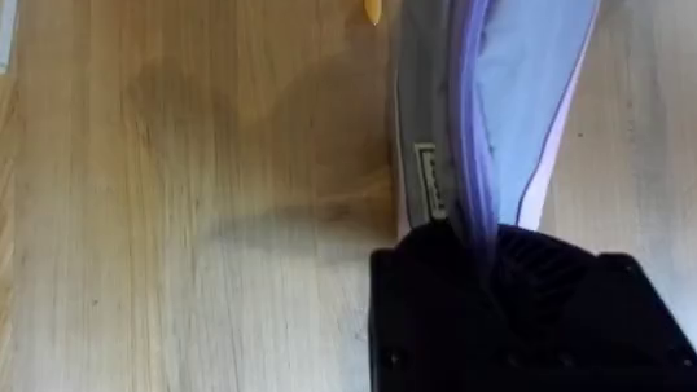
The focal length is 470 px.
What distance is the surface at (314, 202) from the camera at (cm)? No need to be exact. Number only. 28
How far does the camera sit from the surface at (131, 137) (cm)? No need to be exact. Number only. 29
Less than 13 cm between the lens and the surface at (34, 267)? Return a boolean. false
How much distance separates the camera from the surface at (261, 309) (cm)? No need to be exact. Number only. 27
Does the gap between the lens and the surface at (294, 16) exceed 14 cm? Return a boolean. true
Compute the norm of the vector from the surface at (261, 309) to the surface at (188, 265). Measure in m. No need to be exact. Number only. 0.05
